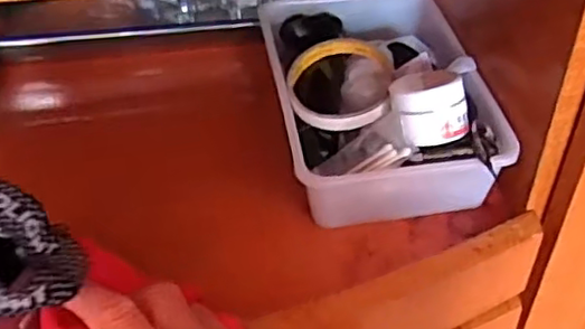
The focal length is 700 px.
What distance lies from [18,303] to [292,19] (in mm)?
345

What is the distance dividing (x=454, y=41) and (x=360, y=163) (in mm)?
171

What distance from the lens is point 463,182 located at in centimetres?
49.5

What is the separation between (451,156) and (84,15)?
447 millimetres

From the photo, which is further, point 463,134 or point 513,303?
point 513,303

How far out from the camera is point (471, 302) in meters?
0.501

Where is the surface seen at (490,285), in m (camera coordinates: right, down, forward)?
(0.143, 0.087, 0.498)

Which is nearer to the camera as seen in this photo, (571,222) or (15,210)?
(15,210)

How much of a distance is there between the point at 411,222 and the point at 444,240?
1.09 inches

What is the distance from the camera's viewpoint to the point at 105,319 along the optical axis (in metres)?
0.347

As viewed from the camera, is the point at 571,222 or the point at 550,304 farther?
the point at 550,304

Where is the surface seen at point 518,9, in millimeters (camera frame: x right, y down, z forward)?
(203, -139, 601)

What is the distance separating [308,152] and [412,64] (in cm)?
11.0

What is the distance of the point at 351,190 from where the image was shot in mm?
493

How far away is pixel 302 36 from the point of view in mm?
584

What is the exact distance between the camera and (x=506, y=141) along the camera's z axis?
0.492 metres

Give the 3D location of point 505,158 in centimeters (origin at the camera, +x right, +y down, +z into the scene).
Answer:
(15.2, -0.4, 48.6)

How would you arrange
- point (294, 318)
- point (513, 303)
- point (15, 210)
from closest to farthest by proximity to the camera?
point (15, 210) < point (294, 318) < point (513, 303)

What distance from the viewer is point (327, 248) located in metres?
0.499

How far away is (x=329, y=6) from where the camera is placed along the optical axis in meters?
0.649

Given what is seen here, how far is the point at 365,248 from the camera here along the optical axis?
49.5 centimetres

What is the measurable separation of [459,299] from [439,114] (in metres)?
0.130

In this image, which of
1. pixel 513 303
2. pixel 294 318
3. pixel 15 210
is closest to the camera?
pixel 15 210
